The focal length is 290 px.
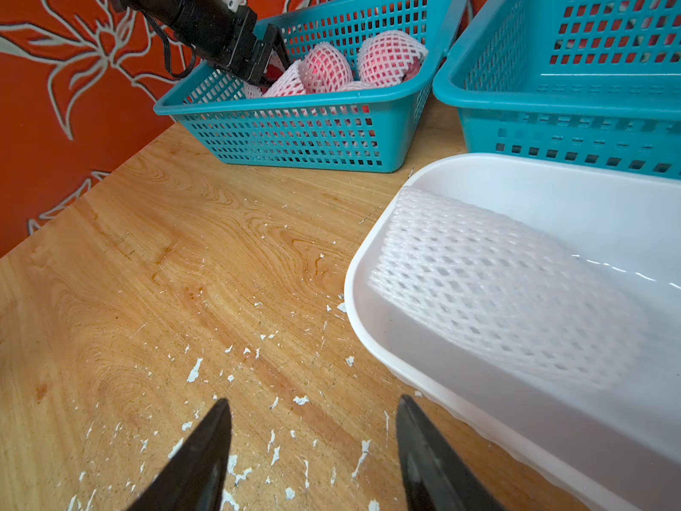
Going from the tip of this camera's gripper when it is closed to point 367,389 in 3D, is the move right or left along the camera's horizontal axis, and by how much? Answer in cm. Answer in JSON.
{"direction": "right", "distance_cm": 2.6}

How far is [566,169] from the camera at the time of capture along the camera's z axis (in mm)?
195

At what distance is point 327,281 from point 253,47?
29.3 cm

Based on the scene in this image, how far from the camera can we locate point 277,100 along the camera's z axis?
0.27 m

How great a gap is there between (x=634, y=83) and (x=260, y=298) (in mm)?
432

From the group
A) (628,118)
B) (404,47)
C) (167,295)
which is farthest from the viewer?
(404,47)

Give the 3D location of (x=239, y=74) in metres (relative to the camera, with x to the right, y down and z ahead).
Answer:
(-0.130, -0.216, 0.351)

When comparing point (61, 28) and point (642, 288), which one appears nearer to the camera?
point (642, 288)

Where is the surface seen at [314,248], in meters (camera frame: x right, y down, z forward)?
(-0.028, -0.007, 0.292)

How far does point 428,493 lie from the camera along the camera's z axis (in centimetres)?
7.7

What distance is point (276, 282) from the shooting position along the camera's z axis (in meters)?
0.28

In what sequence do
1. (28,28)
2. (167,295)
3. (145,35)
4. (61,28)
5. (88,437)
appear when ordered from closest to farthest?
(88,437), (167,295), (28,28), (61,28), (145,35)

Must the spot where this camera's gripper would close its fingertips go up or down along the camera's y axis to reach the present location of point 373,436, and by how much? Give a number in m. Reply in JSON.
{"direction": "down", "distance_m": 0.060}

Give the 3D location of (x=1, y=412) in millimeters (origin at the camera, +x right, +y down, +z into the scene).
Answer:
(-338, 146, 257)

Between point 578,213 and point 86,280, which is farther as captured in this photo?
point 86,280

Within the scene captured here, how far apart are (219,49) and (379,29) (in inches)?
8.96

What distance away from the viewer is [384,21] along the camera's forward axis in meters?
0.41

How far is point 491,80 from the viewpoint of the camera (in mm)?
277

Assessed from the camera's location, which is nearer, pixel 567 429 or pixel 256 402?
pixel 567 429

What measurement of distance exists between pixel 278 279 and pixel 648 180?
262mm

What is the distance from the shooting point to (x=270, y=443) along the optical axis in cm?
19.7

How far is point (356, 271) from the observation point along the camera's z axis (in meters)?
0.18

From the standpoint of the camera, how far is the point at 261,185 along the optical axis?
0.38 meters

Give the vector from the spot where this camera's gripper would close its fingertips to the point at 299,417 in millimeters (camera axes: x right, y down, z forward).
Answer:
(-22, 59, 108)

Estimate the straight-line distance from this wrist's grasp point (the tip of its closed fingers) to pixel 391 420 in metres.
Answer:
0.12

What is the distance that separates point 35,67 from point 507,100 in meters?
0.70

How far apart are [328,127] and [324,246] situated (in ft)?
0.37
